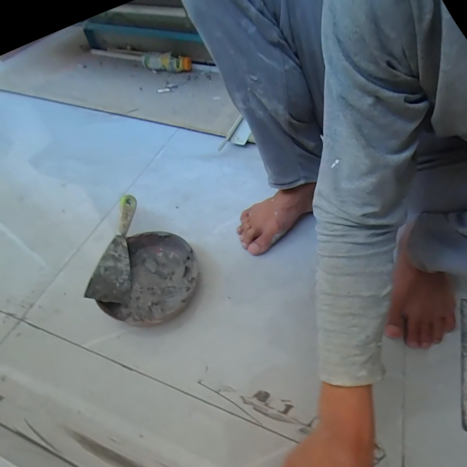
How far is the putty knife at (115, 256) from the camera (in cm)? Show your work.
Edges: (135, 198), (96, 300)
Physical span across the view ~ 20.0 cm
Apparent span = sqrt((135 - 96)**2 + (300 - 198)**2) = 109 px
Focal length ~ 280 px
Distance = focal length * physical span / apparent span = 280 * 20.0 / 109 = 51.4 cm
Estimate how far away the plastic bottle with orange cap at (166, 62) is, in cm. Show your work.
Edges: (141, 59), (191, 65)
Physical span across the view ~ 17.2 cm
Apparent span = sqrt((191 - 141)**2 + (65 - 59)**2) = 50 px
Distance = focal length * physical span / apparent span = 280 * 17.2 / 50 = 96.3 cm
